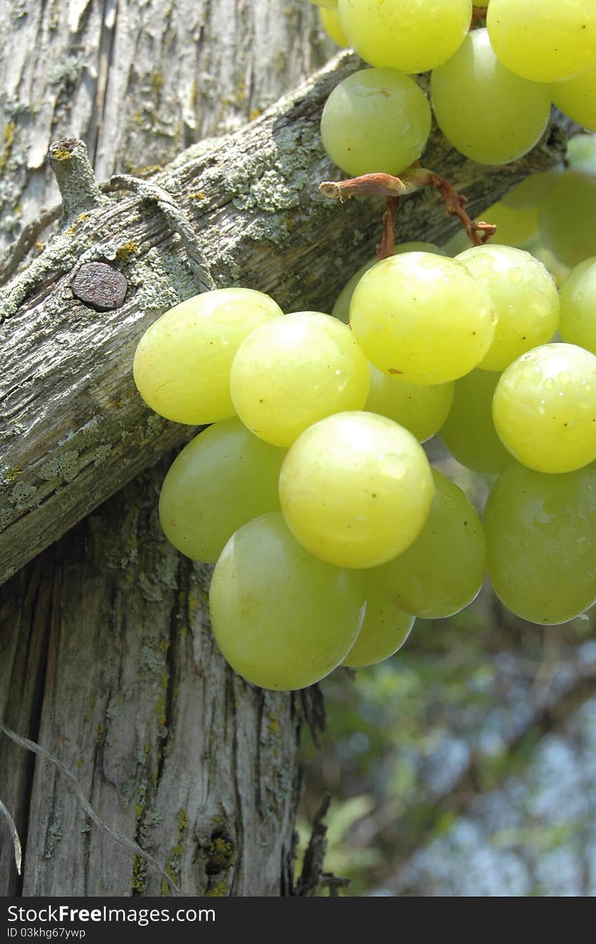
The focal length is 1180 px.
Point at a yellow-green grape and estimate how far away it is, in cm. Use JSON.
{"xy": [281, 608], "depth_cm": 16.0}
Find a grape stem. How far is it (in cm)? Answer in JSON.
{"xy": [398, 192], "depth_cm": 18.0}
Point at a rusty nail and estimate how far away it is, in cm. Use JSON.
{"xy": [100, 286], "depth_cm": 18.8}
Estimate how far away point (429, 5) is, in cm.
18.1
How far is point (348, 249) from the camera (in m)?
0.21
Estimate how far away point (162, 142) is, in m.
0.24
